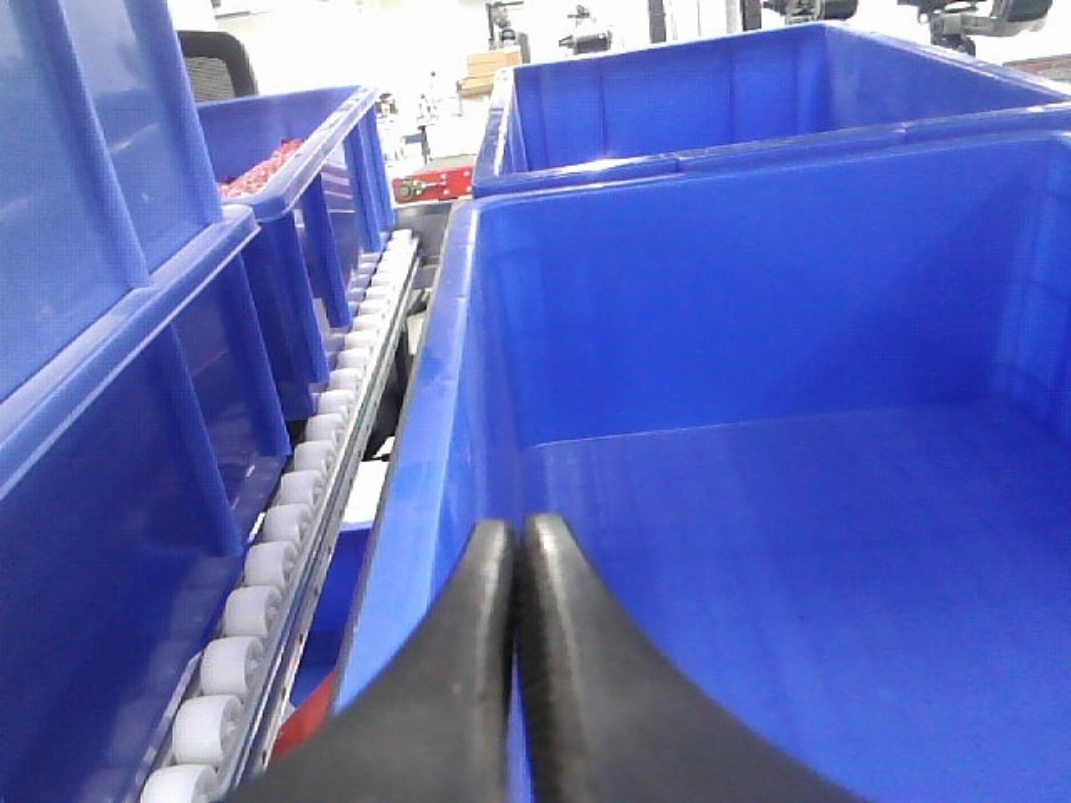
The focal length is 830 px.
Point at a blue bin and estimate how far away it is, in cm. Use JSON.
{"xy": [604, 117], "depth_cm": 87.1}
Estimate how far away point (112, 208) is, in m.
0.365
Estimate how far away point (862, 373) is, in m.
0.499
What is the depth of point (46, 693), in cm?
31.1
